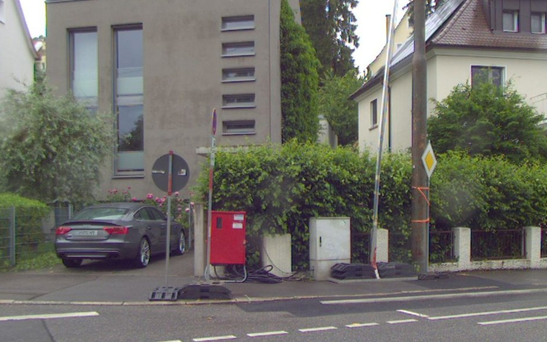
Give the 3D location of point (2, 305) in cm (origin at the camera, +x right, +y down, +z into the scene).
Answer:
(-375, 179, 784)

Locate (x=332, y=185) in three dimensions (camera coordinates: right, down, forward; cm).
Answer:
(124, 29, 1185)

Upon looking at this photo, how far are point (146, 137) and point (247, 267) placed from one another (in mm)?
9352

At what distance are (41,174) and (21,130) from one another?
1.23 meters

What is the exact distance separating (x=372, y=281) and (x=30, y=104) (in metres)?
9.49

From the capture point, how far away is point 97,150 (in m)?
16.0

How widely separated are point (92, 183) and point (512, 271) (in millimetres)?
11786

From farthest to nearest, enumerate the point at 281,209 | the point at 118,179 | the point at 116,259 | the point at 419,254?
the point at 118,179, the point at 116,259, the point at 419,254, the point at 281,209

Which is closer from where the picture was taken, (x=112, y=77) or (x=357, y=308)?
(x=357, y=308)

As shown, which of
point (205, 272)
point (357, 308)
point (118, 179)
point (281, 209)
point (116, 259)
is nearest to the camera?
point (357, 308)

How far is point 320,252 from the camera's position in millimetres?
11283

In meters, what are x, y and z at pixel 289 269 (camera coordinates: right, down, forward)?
(0.31, 1.90, 11.32)

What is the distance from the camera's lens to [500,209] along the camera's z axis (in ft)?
46.3

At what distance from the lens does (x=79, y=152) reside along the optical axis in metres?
15.2

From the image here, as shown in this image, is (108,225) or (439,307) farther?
(108,225)

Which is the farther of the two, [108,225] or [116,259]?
[116,259]

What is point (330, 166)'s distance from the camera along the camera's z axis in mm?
11710

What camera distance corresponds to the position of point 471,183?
13540mm

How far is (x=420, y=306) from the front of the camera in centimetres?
859

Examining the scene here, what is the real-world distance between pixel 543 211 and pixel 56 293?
12.3 m

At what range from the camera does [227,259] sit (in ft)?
35.1

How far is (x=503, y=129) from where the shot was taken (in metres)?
18.9

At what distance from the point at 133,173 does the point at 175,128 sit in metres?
2.03
